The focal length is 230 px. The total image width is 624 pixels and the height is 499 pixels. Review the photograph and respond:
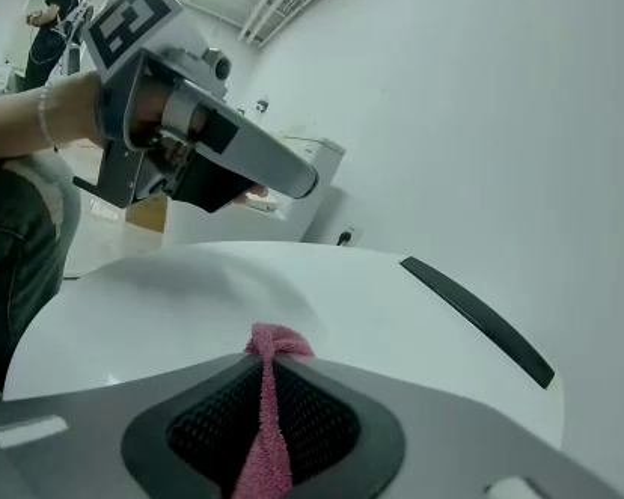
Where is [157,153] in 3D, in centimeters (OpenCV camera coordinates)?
(-10.8, -6.9, 13.0)

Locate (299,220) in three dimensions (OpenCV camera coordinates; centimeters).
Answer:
(-4.8, -11.0, 87.5)

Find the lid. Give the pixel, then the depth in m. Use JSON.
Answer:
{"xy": [226, 302], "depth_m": 0.163}

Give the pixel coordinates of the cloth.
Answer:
(266, 468)

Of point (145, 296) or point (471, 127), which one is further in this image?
point (471, 127)

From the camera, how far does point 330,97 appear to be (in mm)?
1176

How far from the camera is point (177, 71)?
0.090 m

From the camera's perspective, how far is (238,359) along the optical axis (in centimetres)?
9.5

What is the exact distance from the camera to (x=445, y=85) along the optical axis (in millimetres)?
638

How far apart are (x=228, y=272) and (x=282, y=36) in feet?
12.164

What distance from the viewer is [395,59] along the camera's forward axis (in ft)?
2.716

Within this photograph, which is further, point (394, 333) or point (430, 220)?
point (430, 220)

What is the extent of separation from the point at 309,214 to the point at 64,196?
30.62 inches

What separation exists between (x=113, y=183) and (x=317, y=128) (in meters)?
1.293

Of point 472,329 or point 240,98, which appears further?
point 240,98

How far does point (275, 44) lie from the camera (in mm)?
2620

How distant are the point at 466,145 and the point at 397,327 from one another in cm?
62.7

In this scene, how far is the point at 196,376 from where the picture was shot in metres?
0.075

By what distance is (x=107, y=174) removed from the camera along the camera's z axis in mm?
117
